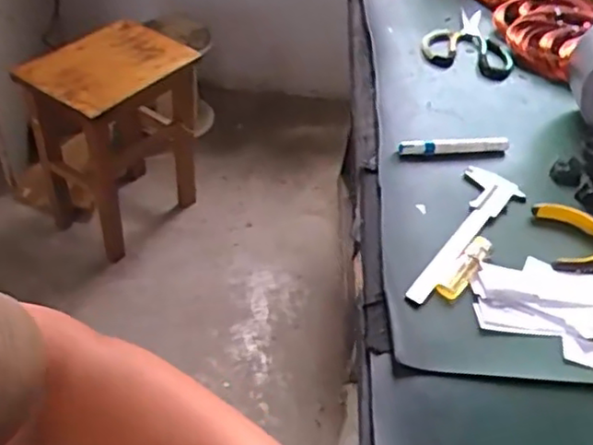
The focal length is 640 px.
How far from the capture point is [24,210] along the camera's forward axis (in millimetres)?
1716

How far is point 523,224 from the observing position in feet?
2.31

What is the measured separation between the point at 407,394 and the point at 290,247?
1.12 metres

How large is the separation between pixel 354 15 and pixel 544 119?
1.115 feet

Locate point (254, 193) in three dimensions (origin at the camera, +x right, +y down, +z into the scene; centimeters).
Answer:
(-11.5, -7.8, 177.6)

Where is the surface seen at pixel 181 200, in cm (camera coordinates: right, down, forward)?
(-29.7, -5.7, 167.2)

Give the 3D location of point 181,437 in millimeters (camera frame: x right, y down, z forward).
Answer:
(-63, 118, 351)

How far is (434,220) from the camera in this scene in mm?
694

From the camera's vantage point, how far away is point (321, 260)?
5.251ft

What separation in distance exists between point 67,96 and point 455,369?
1037 millimetres

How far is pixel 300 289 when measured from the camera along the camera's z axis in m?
1.57

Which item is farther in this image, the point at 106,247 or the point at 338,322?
the point at 106,247

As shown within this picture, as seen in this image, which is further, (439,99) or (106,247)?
(106,247)

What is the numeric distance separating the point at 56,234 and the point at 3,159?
9.39 inches

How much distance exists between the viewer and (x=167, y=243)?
1.67 metres

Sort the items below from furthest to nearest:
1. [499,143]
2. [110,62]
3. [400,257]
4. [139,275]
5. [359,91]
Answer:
[139,275] → [110,62] → [359,91] → [499,143] → [400,257]

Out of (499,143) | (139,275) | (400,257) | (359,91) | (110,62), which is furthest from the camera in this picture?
(139,275)

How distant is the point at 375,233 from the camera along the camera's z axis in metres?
0.66

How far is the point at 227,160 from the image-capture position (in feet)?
6.10

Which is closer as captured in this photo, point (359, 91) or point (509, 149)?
point (509, 149)

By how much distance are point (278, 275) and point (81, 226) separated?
52.9 centimetres

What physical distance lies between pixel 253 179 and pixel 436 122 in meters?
1.04

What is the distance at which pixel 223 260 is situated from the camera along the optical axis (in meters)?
1.65
